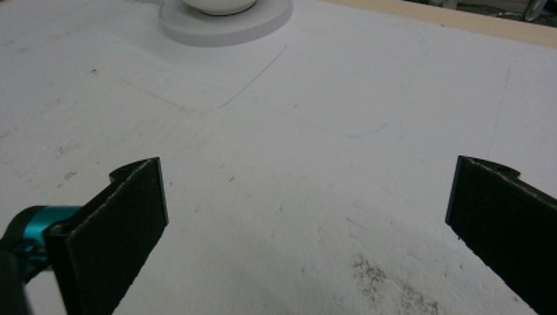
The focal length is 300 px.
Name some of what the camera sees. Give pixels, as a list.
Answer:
- bowl [217,0]

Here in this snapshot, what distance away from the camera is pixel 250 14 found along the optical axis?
0.342 metres

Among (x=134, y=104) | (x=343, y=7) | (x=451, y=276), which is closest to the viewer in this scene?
(x=451, y=276)

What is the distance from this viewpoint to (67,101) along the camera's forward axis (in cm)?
28.2

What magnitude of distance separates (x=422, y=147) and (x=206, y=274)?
172 millimetres

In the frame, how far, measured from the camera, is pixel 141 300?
0.163m

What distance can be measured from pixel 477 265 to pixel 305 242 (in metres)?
0.095

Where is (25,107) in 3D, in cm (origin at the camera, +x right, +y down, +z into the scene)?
(-24.6, -4.9, 28.2)

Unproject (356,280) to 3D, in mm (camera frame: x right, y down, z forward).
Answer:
(43, 67, 163)

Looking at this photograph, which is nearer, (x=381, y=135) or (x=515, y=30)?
(x=381, y=135)

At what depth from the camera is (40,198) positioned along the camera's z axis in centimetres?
21.1

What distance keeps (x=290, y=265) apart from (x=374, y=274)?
47 mm

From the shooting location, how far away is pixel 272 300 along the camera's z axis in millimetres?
159

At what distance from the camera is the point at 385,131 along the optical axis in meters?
0.231

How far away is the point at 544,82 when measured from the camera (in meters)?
0.254

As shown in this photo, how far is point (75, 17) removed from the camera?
1.332 ft

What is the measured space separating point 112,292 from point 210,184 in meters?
0.145

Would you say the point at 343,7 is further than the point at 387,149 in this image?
Yes
